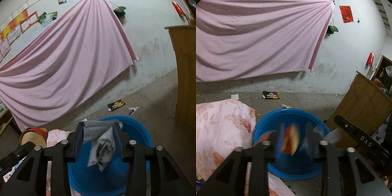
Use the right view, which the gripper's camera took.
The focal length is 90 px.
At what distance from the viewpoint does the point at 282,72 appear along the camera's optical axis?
101.0 cm

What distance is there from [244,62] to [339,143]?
3.652 ft

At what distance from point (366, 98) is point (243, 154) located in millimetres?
726

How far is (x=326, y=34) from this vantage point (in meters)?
0.957

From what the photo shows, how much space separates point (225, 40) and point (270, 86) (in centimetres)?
78.9

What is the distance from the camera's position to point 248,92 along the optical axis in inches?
41.54

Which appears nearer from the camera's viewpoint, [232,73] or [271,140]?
[271,140]

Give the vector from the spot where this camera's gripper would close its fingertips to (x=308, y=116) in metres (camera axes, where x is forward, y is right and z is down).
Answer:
(0.260, 0.061, 0.037)

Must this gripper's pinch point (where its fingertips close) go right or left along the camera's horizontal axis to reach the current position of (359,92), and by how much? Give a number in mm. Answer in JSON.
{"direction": "right", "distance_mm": 490}

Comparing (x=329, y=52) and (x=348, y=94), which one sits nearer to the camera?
(x=348, y=94)

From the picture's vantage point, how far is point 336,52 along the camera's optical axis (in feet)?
3.991

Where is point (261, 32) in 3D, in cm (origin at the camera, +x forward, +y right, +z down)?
(65.5, -29.7, -60.6)

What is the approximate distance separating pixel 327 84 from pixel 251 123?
5.169ft

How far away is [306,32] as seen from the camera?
2.673 feet

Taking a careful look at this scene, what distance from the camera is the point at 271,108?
99.8cm

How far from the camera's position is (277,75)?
1102 mm

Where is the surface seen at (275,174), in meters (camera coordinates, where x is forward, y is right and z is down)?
(0.175, -0.048, 0.199)

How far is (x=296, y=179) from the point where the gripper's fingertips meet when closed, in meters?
0.180

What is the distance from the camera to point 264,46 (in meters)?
0.759

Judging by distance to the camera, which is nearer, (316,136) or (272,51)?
(316,136)

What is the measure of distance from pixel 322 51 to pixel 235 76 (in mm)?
1121

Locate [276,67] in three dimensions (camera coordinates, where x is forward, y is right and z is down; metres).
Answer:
(0.943, -0.182, -0.325)

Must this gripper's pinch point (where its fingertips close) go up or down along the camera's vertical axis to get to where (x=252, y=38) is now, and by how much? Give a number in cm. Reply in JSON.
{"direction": "up", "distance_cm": 58.8}

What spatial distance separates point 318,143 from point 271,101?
1.050 meters

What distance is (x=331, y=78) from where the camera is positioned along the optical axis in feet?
5.119

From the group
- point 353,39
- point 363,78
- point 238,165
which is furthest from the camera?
point 353,39

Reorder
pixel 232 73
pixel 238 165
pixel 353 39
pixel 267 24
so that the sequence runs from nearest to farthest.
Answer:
1. pixel 238 165
2. pixel 267 24
3. pixel 232 73
4. pixel 353 39
